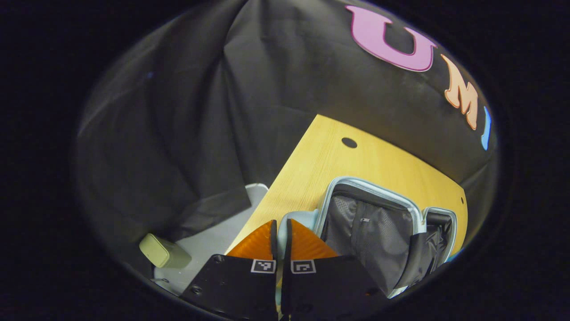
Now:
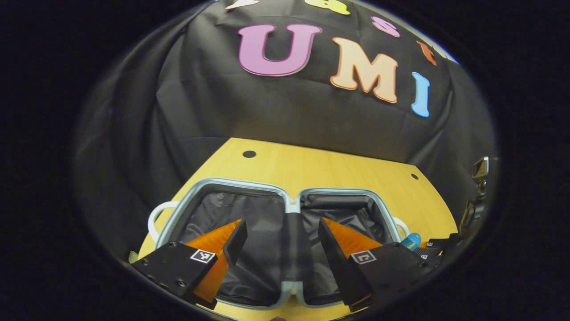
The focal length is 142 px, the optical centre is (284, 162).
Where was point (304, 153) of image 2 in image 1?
[392, 151]
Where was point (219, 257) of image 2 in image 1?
on the gripper
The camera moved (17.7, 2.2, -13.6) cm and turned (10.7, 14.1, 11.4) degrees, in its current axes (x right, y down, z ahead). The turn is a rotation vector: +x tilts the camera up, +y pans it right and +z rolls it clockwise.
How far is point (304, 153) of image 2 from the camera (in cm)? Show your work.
Match in image 1: (392, 151)
Lens distortion: too large to triangulate
Estimated depth ≈ 62.1 cm
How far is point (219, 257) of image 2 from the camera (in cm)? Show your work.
Match in image 1: it moves with the camera, so can't triangulate
Estimated depth ≈ 6.6 cm
